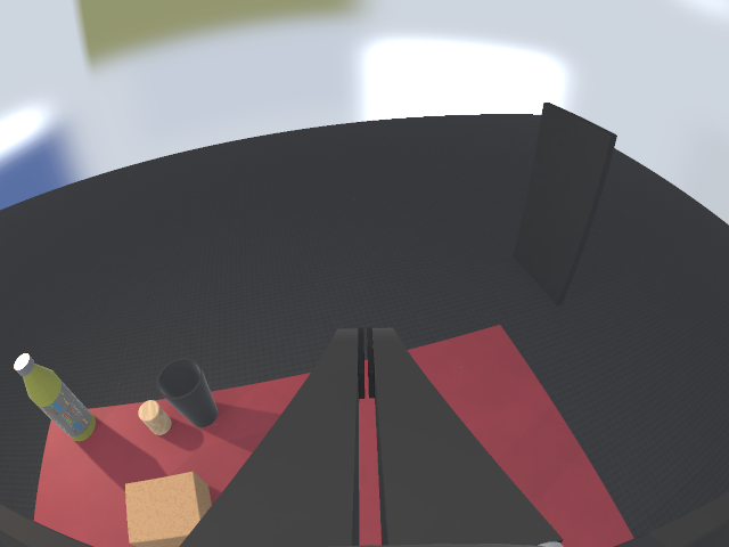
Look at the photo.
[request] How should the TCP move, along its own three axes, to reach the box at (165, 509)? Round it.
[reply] 23 cm left, 29 cm down, 12 cm forward
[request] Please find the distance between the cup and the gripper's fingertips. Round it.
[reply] about 45 cm
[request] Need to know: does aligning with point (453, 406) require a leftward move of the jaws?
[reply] no
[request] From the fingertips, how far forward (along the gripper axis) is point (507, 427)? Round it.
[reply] about 26 cm
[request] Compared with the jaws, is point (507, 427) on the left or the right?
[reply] right
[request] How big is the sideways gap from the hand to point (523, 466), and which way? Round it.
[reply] 21 cm right
